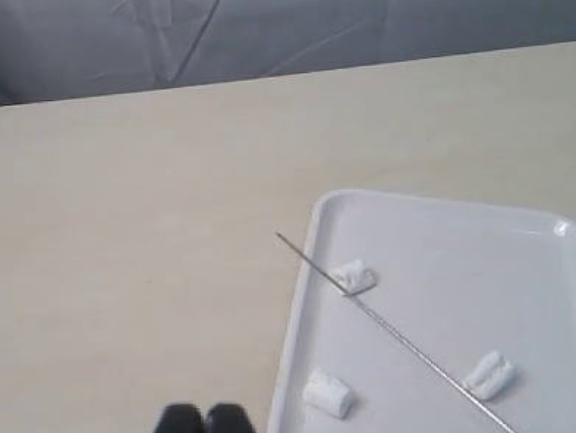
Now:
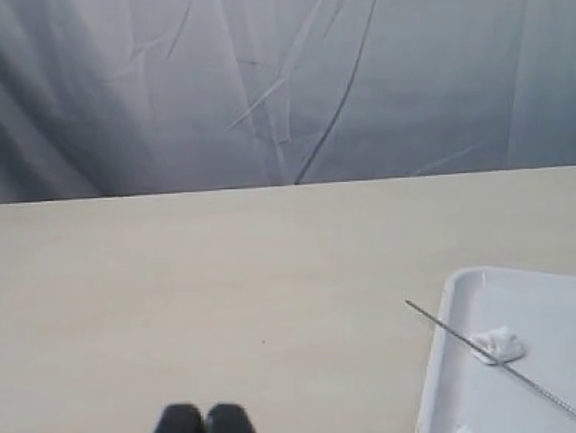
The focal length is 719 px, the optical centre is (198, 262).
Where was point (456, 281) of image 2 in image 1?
[323, 207]
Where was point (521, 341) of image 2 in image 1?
[373, 272]
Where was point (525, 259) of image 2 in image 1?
[386, 174]
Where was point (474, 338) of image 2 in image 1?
[332, 273]
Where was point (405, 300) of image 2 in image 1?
[276, 233]
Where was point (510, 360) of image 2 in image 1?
[363, 290]
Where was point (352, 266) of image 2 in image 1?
[231, 189]
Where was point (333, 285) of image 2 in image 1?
[213, 213]
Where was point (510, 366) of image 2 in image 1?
[362, 298]
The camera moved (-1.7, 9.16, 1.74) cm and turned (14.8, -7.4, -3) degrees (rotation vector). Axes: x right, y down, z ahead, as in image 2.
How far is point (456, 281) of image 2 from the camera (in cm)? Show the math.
Match in image 1: (323, 207)
Lens distortion: small
Corrected for the turn = (323, 207) rotated by (-14.8, 7.4, 3) degrees = (422, 405)
Shift in y = 405 - 281 = 124 px
Pixels from centre = 405 - 262 = 143 px
Depth = (focal length × move down - pixels from centre × move ahead) / shift = (719 × 9.16 - 143 × 1.74) / 124 = (6586.04 - 248.82) / 124 = 6337.22 / 124 = 51.1 cm
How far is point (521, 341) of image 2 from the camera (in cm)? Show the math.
Match in image 1: (373, 272)
Lens distortion: small
Corrected for the turn = (373, 272) rotated by (-14.8, 7.4, 3) degrees = (479, 480)
Shift in y = 480 - 341 = 139 px
Pixels from centre = 480 - 262 = 218 px
Depth = (focal length × move down - pixels from centre × move ahead) / shift = (719 × 9.16 - 218 × 1.74) / 139 = (6586.04 - 379.32) / 139 = 6206.72 / 139 = 44.7 cm
